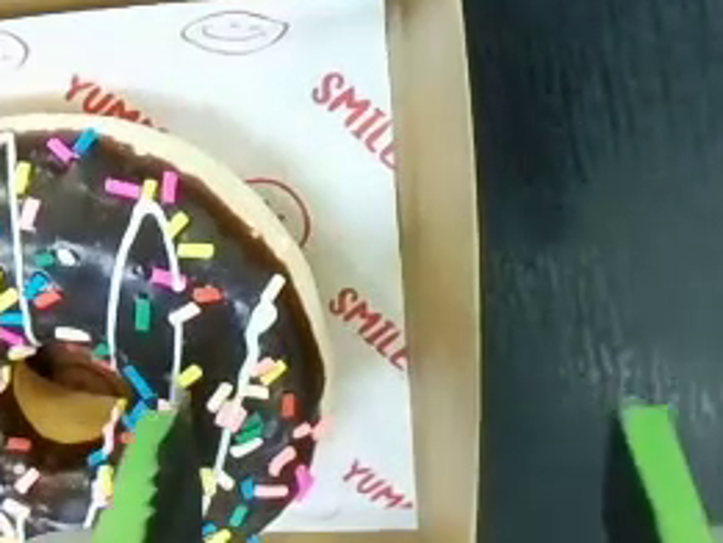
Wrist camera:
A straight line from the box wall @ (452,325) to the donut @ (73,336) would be sixty-eight millimetres long.
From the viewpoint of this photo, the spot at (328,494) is two hundred fifteen millimetres away.
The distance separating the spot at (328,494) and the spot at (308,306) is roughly sixty-three millimetres.
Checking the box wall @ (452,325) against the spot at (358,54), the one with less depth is the spot at (358,54).
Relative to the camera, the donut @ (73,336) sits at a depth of one hundred sixty millimetres.
